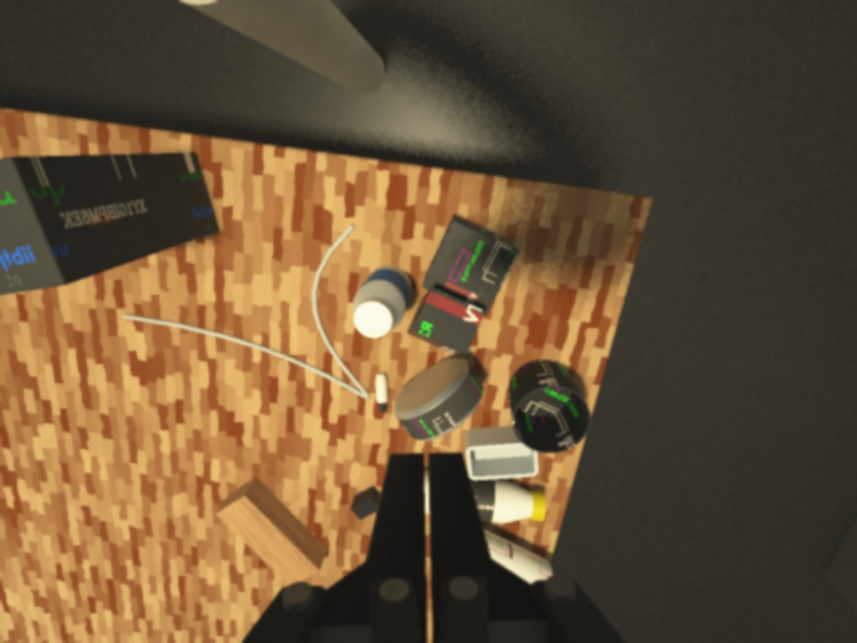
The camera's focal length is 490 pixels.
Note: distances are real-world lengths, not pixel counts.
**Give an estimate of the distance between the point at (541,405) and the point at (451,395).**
approx. 12.8 cm

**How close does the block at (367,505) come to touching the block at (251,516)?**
approx. 7.7 cm

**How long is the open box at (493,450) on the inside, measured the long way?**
approx. 6.4 cm

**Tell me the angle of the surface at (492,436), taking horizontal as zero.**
approx. 90°

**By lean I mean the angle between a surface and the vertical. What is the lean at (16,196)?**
approx. 90°

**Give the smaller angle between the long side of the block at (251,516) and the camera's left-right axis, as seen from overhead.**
approx. 54°

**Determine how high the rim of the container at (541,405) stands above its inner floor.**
approx. 6.0 cm

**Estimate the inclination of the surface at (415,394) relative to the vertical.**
approx. 0°

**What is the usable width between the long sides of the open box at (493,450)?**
approx. 3.3 cm

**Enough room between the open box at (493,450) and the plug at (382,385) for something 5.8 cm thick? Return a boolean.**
true

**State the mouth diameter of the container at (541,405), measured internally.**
approx. 6.7 cm

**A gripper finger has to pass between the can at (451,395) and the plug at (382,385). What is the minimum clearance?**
approx. 2.1 cm

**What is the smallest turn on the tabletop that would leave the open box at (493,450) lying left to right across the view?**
approx. 7°

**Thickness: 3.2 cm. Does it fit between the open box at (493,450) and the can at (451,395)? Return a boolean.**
true

